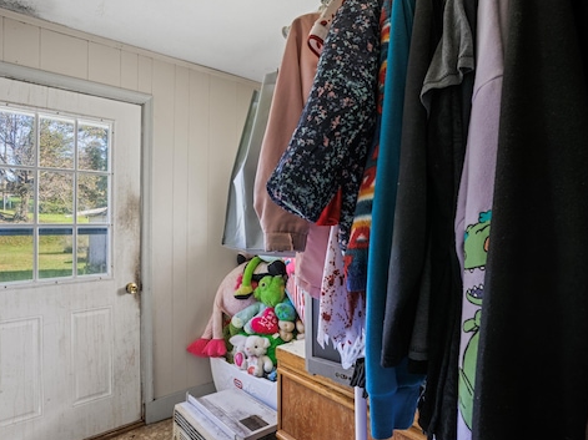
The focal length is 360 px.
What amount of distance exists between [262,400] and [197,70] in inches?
80.2

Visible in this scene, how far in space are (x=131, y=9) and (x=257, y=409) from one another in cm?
201

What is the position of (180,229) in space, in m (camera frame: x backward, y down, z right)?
(-2.30, 0.07, -0.73)

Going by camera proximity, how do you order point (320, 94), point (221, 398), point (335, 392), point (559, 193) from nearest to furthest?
1. point (559, 193)
2. point (320, 94)
3. point (335, 392)
4. point (221, 398)

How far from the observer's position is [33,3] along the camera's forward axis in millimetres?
1657

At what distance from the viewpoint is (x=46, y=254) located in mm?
1833

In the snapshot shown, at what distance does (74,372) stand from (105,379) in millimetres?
176

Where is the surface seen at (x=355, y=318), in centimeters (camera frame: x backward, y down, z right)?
(-70, 19, 12)

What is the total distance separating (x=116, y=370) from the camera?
202 cm

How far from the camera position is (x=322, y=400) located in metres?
1.30

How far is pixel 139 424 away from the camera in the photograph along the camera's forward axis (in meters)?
2.08

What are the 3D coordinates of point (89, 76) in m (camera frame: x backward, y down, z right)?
(-1.96, -0.78, -1.12)

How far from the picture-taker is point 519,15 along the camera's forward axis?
39 centimetres

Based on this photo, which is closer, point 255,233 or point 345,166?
point 345,166

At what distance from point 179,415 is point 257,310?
75cm

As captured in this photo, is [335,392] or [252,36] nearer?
[335,392]

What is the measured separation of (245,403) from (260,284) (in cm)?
68

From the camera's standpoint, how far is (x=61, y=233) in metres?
1.88

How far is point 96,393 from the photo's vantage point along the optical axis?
6.40 feet

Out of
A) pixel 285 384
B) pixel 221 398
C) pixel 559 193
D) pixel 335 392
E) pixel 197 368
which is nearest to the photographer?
pixel 559 193

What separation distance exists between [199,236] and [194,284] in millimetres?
324

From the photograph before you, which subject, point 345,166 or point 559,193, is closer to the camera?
point 559,193

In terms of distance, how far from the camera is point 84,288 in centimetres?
194
